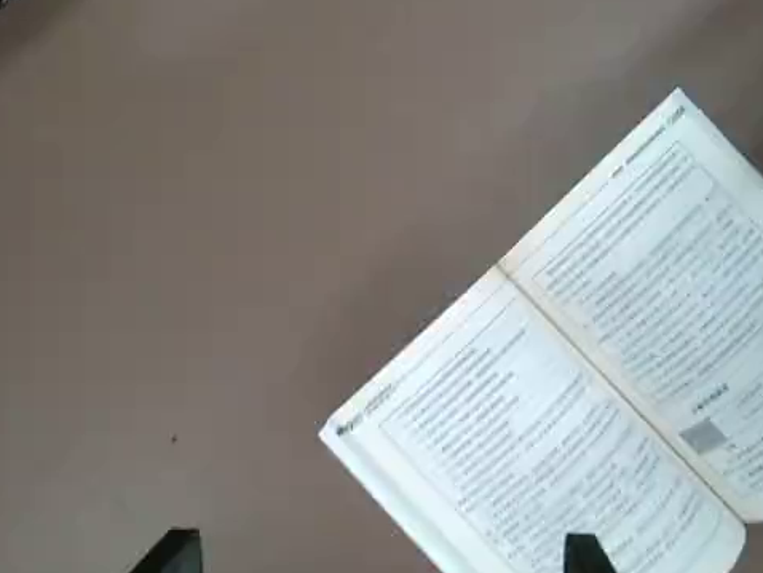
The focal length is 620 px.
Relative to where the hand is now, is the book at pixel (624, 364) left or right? In the photo, the book at pixel (624, 364) is found to the right of the gripper.
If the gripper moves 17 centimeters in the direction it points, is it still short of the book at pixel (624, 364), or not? yep
